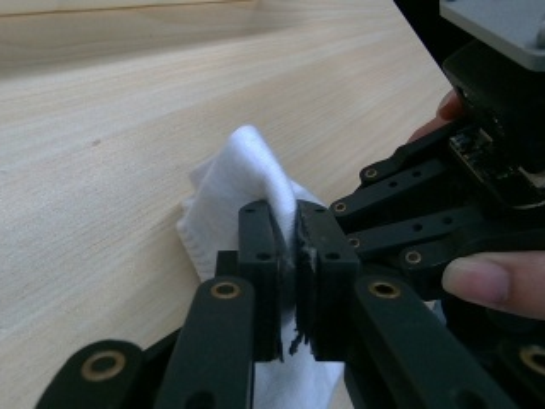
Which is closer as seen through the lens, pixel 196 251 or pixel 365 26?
pixel 196 251

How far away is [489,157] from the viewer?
13.9cm

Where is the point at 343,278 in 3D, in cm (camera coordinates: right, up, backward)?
(1.4, -1.5, -7.4)

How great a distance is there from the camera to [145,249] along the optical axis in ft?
0.514

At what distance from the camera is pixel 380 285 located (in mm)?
71

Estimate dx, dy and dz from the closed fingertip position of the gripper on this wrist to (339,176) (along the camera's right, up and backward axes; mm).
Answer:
(47, 15, -150)

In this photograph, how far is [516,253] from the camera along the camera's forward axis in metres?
0.119

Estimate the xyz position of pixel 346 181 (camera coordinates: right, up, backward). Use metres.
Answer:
(0.051, 0.016, -0.261)

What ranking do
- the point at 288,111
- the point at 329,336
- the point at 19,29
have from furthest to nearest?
the point at 288,111 > the point at 19,29 > the point at 329,336

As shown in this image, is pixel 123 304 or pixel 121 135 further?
pixel 121 135

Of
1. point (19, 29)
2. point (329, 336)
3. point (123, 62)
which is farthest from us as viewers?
point (123, 62)

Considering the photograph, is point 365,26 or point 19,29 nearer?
point 19,29

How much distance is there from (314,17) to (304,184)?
0.172 metres

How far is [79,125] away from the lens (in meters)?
0.159

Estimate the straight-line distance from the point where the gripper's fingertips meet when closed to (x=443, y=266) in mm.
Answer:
65

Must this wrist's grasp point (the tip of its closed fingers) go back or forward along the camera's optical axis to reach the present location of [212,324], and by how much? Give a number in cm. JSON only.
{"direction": "back", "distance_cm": 4.9}

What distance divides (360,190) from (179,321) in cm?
9.7

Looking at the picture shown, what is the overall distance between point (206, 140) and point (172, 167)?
0.095ft

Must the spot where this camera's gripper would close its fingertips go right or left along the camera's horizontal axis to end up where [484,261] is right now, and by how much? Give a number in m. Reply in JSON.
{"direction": "right", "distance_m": 0.068}

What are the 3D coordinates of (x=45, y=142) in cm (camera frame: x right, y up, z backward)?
(-9.4, 2.6, -14.7)

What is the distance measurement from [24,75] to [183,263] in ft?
0.347

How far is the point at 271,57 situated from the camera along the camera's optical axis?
26.2 centimetres

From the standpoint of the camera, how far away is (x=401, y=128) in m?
0.339

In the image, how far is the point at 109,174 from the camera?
0.159 m

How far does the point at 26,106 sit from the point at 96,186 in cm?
4.3

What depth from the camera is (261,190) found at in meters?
0.101

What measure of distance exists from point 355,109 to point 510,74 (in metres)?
0.198
